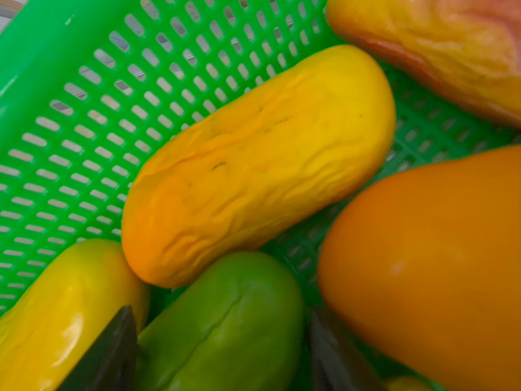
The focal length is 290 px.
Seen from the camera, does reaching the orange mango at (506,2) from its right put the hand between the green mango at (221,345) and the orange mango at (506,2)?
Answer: no
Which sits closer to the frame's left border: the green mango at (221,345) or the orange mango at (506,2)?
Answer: the green mango
